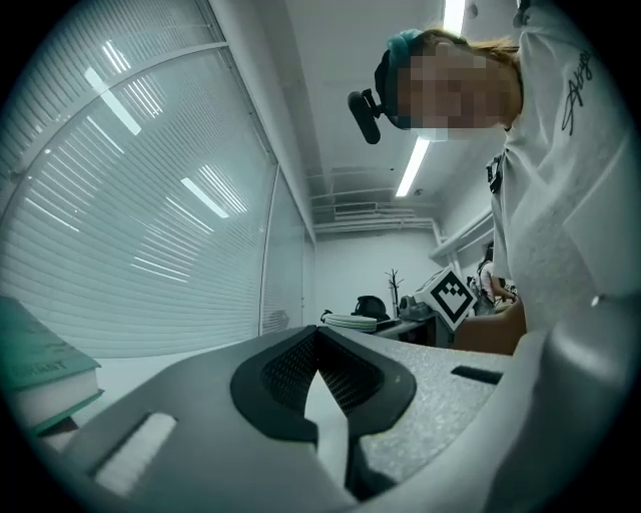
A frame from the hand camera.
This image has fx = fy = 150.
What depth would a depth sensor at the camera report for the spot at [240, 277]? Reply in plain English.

The distance between the lens and the spot at [240, 277] is 0.76 m.

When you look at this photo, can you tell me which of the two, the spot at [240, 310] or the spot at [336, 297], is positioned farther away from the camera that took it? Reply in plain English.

Comparing the spot at [240, 310] with the spot at [336, 297], the object at greater depth is the spot at [336, 297].

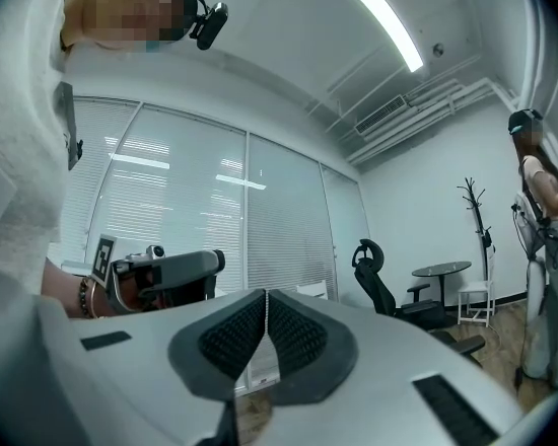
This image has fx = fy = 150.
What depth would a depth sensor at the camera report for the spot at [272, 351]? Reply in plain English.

The distance between the lens and the spot at [272, 351] is 1.05 m.

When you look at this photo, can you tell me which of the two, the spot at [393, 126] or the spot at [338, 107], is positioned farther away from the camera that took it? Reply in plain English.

Comparing the spot at [393, 126] with the spot at [338, 107], the object at greater depth is the spot at [338, 107].

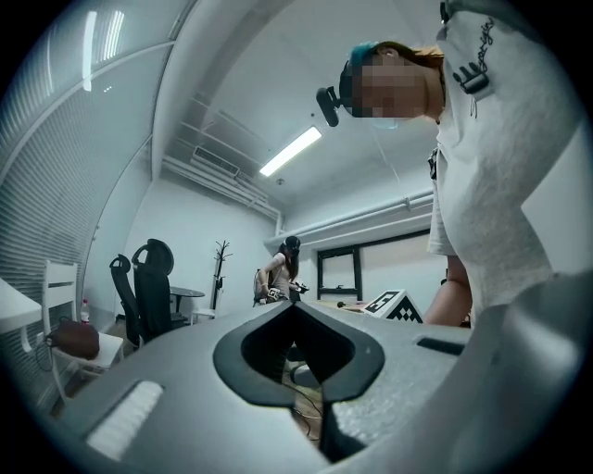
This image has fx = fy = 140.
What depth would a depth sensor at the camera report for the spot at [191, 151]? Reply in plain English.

The distance between the lens and the spot at [191, 151] is 2.11 m.

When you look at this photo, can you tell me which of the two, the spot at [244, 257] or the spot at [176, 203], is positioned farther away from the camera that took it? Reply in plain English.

Comparing the spot at [244, 257] with the spot at [176, 203], the object at greater depth is the spot at [244, 257].

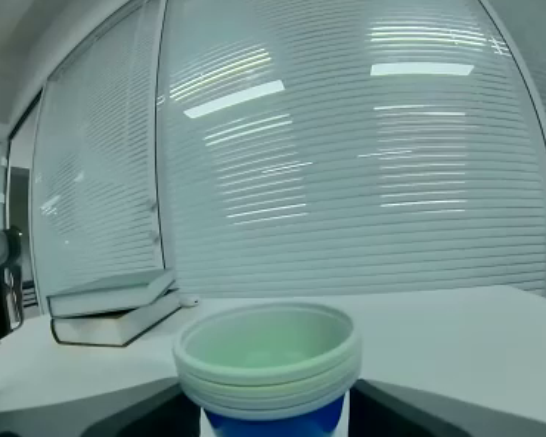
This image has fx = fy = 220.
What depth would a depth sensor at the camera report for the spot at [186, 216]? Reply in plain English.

The distance between the lens and the spot at [186, 216] is 0.63 m.

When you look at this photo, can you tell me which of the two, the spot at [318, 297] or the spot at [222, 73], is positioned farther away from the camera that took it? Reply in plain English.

Comparing the spot at [318, 297] with the spot at [222, 73], the object at greater depth is the spot at [222, 73].

